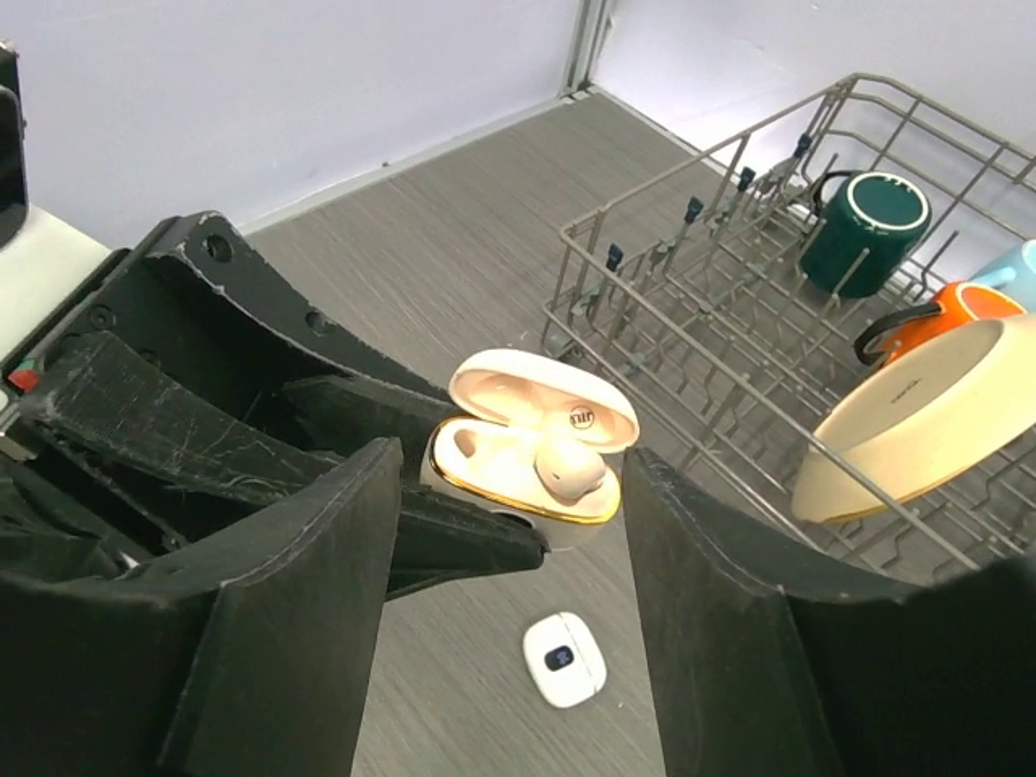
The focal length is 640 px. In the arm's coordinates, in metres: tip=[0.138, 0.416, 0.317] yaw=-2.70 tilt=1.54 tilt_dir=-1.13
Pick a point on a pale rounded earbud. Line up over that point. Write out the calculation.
Pale rounded earbud: at (573, 470)
Where the gripper would land: (503, 492)
Gap right in the image ≈ 0.018 m
Gap up in the image ≈ 0.006 m
Image right, in the arm's axes = (cos(yaw), sin(yaw)) = (cos(-2.70), sin(-2.70)) = (-0.904, -0.427)
Image up, in the arm's axes = (-sin(yaw), cos(yaw)) = (0.427, -0.904)
Move = gap right * image right + gap up * image up = 0.018 * (-0.904, -0.427) + 0.006 * (0.427, -0.904) = (-0.014, -0.013) m
Goal = tip + move = (0.138, 0.416) + (-0.014, -0.013) = (0.124, 0.403) m
Distance to move = sqrt((-0.014)^2 + (-0.013)^2) = 0.019 m
Lined up to begin with (within 0.02 m)? 0.019 < 0.02, so yes
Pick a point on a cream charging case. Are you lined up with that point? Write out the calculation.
Cream charging case: at (520, 395)
Where the gripper would land: (503, 492)
Gap right in the image ≈ 0.004 m
Gap up in the image ≈ 0.026 m
Image right, in the arm's axes = (cos(yaw), sin(yaw)) = (cos(-2.70), sin(-2.70)) = (-0.904, -0.427)
Image up, in the arm's axes = (-sin(yaw), cos(yaw)) = (0.427, -0.904)
Move = gap right * image right + gap up * image up = 0.004 * (-0.904, -0.427) + 0.026 * (0.427, -0.904) = (0.007, -0.025) m
Goal = tip + move = (0.138, 0.416) + (0.007, -0.025) = (0.145, 0.391) m
Distance to move = sqrt(0.007^2 + (-0.025)^2) = 0.026 m
Lined up (within 0.02 m)? 0.026 >= 0.02, so no
